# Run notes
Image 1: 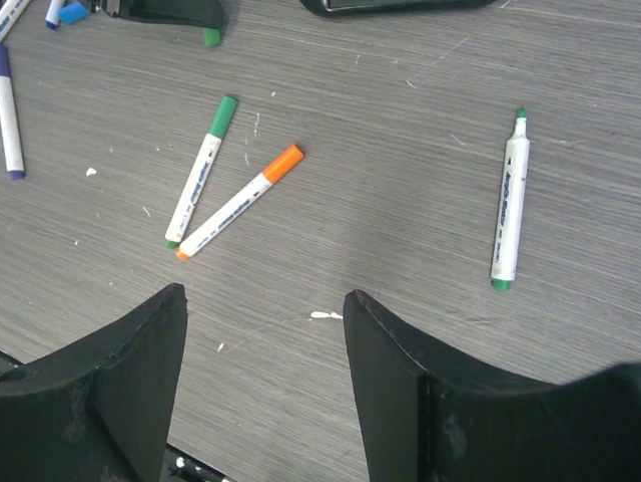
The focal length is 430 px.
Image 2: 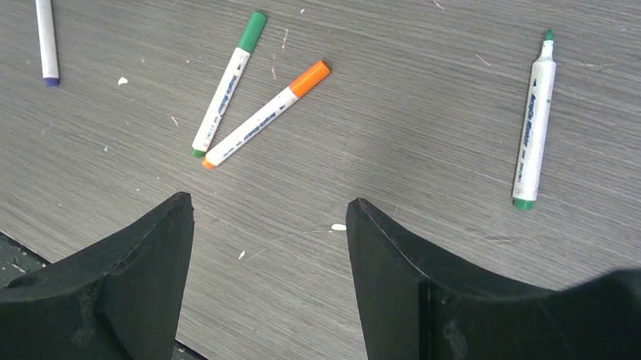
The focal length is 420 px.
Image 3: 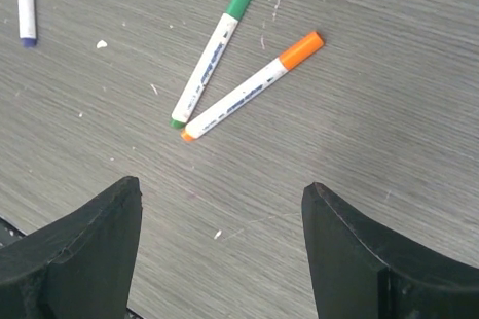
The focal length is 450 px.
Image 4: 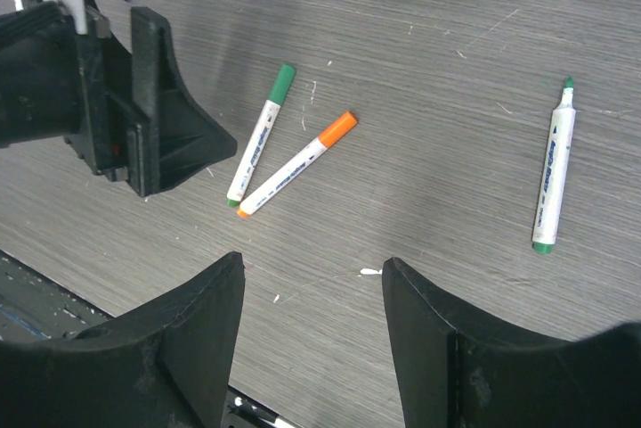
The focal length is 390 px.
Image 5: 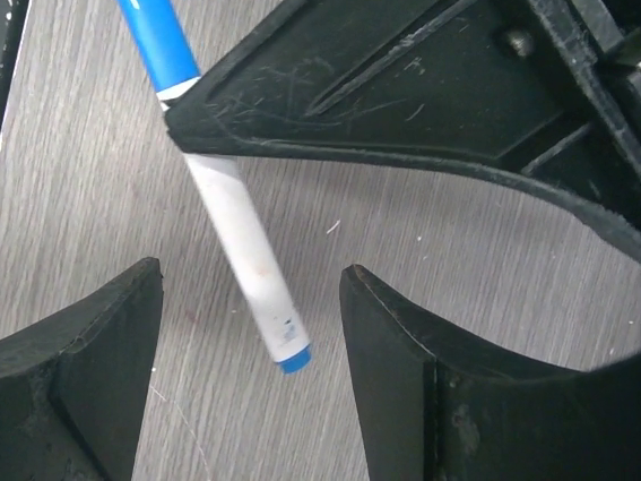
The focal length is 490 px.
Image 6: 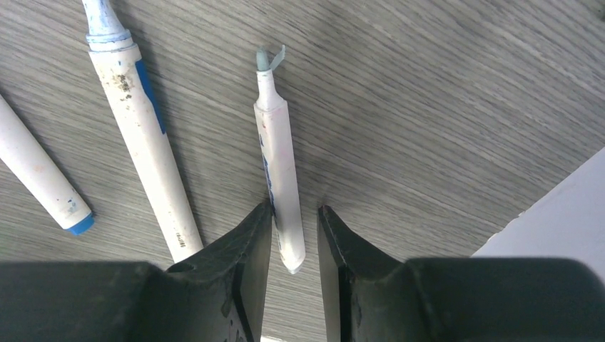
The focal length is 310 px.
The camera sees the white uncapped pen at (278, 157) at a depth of 4.8 inches.
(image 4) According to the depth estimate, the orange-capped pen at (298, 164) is 11.9 inches from the camera.
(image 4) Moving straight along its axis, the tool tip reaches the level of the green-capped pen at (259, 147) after 6.5 inches.
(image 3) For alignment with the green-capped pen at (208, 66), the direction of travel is left.
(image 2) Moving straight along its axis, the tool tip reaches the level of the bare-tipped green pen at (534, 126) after 3.8 inches.
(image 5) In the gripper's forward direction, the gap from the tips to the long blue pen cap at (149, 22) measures 1.2 inches.
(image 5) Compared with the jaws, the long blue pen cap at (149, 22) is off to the left.
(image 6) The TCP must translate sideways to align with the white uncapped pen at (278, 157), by 0.2 inches left.
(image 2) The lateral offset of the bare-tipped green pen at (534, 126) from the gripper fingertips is 6.4 inches right.
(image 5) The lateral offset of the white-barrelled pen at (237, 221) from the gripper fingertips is 0.1 inches left.
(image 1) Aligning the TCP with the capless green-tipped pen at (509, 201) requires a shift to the right.
